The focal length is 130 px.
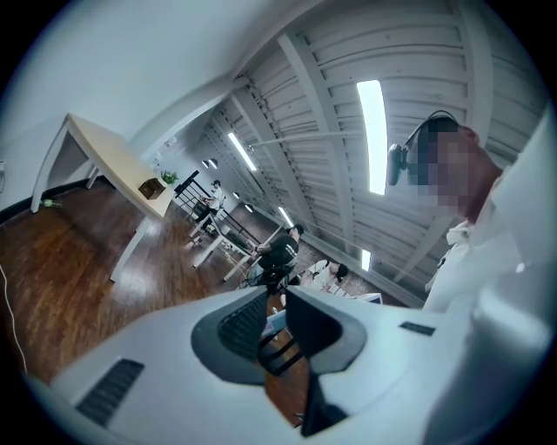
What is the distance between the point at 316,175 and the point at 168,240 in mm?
3012

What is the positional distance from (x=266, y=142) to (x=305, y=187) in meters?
1.50

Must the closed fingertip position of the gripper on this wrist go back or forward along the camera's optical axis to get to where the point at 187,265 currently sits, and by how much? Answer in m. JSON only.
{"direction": "forward", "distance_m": 1.541}

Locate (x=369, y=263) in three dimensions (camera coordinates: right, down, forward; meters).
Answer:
(2.035, 0.935, 2.533)

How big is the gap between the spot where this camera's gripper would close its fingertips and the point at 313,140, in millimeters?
2492

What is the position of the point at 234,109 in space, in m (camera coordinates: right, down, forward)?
(-1.080, -2.783, 2.534)

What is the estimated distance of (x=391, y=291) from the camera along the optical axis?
8.533 ft

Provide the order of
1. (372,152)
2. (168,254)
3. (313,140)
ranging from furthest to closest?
1. (313,140)
2. (168,254)
3. (372,152)

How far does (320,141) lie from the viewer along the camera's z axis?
6.362ft

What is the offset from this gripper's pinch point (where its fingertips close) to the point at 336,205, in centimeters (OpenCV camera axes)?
(134.0, -44.6, 279.8)

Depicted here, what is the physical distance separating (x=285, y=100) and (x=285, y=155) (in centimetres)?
122.9

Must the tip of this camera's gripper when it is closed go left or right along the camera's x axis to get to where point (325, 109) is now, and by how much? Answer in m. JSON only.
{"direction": "right", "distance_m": 0.558}

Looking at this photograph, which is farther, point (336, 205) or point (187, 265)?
point (336, 205)

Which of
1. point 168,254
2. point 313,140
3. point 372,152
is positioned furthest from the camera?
point 313,140

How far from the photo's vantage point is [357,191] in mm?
2146

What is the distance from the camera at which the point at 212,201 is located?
3.15m

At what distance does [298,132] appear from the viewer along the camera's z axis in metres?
2.07

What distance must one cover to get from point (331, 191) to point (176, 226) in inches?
132.06

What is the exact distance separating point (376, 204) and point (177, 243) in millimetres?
3488

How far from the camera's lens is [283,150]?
108.31 inches

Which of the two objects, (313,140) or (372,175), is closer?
(372,175)

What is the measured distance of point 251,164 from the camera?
316.4cm

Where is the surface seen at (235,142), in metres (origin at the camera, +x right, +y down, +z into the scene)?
(-1.009, -1.879, 2.706)

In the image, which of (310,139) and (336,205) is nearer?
(310,139)

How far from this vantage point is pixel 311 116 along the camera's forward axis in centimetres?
165.4

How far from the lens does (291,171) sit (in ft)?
10.15

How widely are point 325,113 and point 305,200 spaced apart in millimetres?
2550
